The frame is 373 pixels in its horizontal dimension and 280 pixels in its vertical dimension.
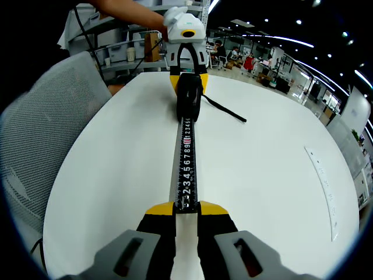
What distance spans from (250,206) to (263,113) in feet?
1.020

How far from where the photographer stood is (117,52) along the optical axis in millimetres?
875

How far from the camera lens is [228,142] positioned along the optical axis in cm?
22.1

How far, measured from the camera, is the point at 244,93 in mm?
427

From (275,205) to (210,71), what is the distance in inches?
156.64

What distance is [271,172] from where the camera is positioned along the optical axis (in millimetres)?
178

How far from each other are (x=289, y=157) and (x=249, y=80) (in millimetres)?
4107

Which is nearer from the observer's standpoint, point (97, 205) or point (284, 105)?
point (97, 205)

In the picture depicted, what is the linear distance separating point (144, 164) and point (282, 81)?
5.179 meters

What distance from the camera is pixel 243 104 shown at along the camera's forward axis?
34.6cm

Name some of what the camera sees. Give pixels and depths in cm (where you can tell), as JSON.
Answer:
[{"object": "grey mesh chair", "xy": [53, 129]}, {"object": "case", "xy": [189, 101], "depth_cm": 21.4}, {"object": "blade", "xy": [186, 169], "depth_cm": 15.0}]

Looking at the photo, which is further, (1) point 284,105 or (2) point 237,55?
(2) point 237,55

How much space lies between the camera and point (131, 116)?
9.76 inches

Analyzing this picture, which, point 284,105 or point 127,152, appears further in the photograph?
point 284,105

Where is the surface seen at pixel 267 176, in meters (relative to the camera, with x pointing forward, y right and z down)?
(0.172, 0.136, 0.055)

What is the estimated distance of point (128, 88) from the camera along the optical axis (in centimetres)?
36.2

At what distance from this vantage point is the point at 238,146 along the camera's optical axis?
0.706 ft

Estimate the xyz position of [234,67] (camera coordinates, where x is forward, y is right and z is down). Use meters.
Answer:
(4.049, 1.910, -3.190)
